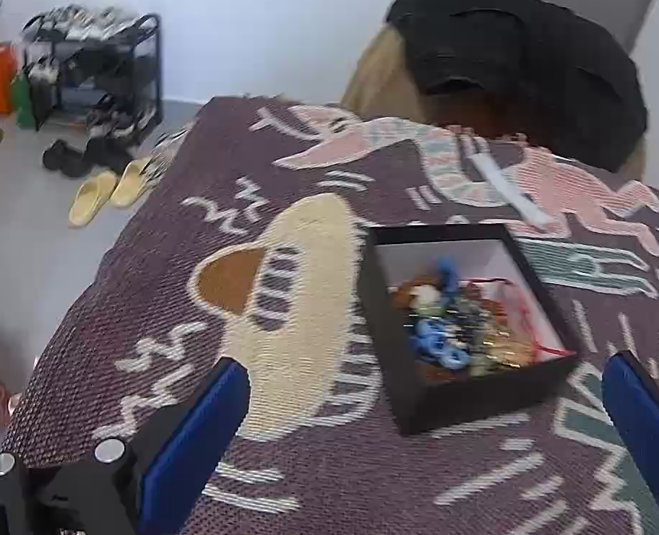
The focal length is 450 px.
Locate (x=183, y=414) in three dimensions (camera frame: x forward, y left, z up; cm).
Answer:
(9.3, 3.4, -3.3)

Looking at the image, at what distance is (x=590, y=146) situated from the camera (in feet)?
1.943

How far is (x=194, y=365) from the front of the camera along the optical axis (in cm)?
26.2

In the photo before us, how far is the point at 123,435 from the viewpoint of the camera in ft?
0.731

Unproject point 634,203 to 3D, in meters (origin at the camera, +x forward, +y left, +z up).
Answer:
(0.447, -0.371, 0.074)

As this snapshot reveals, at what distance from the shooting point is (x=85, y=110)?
1685 mm

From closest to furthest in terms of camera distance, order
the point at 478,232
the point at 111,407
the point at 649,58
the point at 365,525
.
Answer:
the point at 365,525 < the point at 111,407 < the point at 478,232 < the point at 649,58

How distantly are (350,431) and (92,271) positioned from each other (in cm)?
126.2

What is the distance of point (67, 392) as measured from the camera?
21.6 centimetres

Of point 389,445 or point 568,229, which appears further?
point 568,229

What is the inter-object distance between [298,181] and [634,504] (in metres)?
0.377

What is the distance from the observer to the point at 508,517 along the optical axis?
20.8cm

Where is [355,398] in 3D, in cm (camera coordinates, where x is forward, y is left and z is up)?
(26.0, -1.4, -7.9)

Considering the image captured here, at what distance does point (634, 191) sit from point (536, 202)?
0.164 meters

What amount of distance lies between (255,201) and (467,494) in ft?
0.910

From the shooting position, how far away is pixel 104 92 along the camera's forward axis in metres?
1.577

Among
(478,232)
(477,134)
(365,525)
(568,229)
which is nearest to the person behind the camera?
(365,525)

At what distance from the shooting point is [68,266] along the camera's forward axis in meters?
1.242

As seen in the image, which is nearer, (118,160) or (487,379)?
(487,379)

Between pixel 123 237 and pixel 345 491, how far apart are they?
23.2 centimetres

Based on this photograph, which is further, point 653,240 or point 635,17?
point 635,17

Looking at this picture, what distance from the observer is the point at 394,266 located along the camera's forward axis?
0.993ft

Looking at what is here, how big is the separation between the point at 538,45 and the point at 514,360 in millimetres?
563
